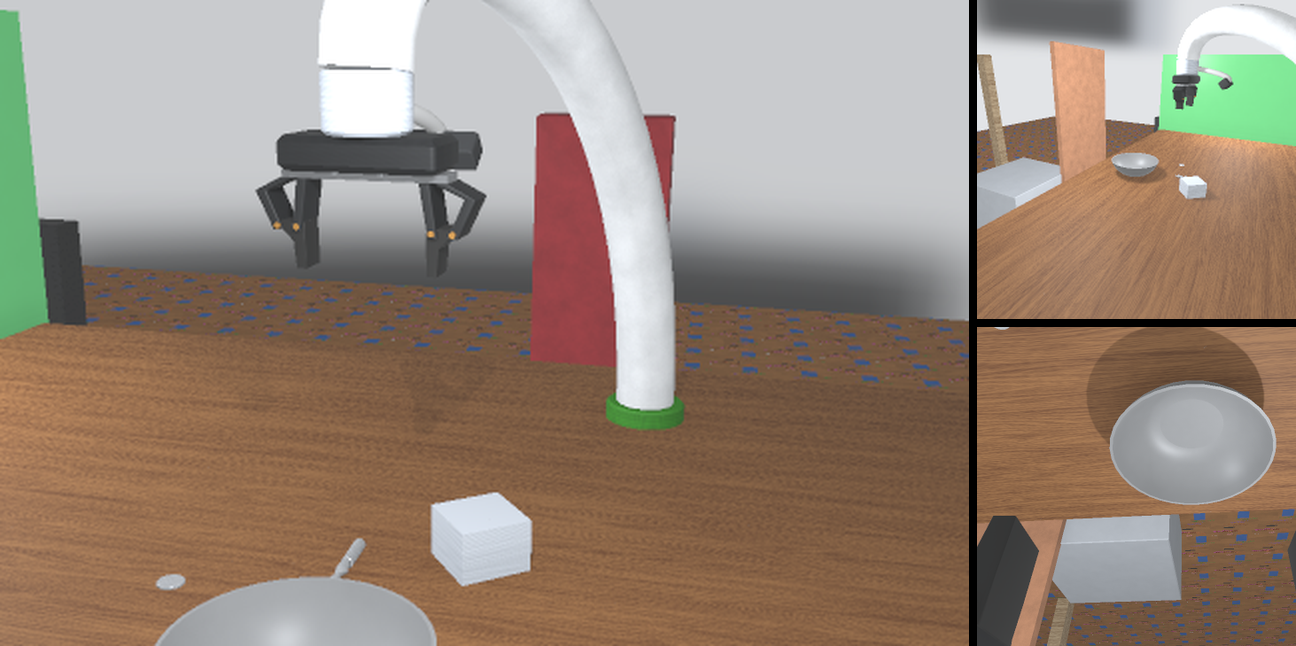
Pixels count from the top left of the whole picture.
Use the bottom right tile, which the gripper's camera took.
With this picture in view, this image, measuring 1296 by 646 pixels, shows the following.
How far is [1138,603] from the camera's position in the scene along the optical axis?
2.810m

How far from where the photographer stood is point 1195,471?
44.0 centimetres

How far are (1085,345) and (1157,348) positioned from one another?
6.7 cm

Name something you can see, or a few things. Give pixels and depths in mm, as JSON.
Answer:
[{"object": "bowl", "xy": [1192, 443], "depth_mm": 424}]

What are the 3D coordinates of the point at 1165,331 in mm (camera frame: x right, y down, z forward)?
(27, -141, 328)

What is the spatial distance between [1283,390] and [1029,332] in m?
0.253

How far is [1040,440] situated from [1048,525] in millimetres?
1024

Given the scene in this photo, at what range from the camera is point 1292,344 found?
1.056 ft

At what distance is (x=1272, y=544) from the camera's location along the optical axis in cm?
203.1

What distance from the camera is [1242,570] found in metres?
2.292

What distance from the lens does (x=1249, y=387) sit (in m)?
0.362

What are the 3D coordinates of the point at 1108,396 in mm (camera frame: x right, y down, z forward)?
(-29, -96, 390)

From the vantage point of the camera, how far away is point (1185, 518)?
1.902 meters

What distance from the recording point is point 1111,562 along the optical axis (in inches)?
58.58
